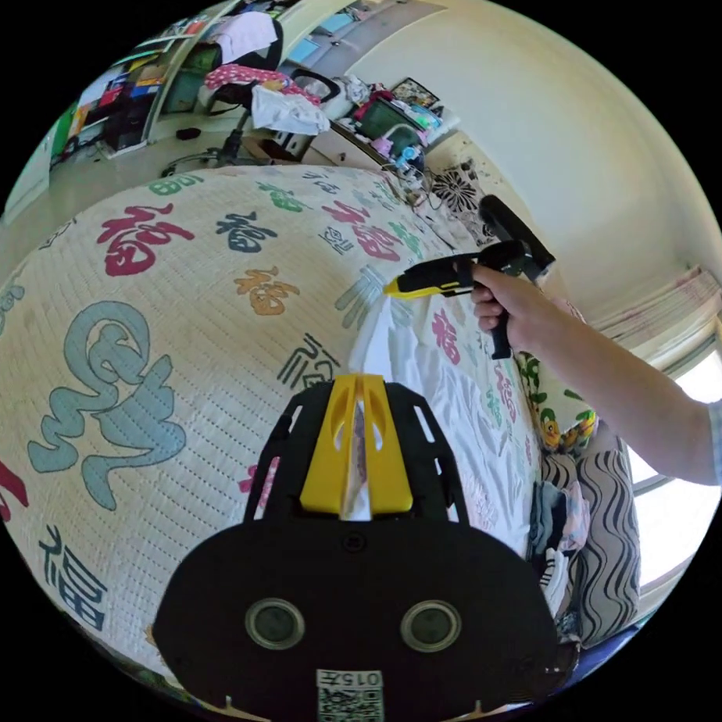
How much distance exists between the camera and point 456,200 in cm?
120.5

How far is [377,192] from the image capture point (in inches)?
28.30

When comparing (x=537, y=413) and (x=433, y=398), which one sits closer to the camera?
(x=433, y=398)

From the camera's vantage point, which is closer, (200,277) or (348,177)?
(200,277)

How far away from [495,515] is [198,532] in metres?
0.554

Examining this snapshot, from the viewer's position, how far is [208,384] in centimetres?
16.7

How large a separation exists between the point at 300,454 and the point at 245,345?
0.166m

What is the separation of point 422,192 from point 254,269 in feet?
4.249

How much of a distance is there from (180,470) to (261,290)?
20.3 cm

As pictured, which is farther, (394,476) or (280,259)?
(280,259)

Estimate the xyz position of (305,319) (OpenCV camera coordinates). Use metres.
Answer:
(-0.066, -0.050, 0.259)

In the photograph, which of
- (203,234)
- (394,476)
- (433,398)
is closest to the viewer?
(394,476)

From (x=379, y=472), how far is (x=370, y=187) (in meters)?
0.960

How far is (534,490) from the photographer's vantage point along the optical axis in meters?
0.700

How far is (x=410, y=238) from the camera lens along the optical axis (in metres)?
0.676

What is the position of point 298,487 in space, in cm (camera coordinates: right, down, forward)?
(-2.0, 4.1, 6.2)

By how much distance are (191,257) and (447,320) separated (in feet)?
1.803

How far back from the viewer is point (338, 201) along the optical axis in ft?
1.571

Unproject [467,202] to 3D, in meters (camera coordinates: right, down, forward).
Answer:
(0.738, -1.109, 1.201)

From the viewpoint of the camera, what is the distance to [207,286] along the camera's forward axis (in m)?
0.198

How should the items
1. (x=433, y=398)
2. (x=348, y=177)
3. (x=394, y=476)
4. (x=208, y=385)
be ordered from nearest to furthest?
(x=394, y=476) < (x=208, y=385) < (x=433, y=398) < (x=348, y=177)

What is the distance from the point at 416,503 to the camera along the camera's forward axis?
0.194ft

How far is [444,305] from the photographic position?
1.873 feet
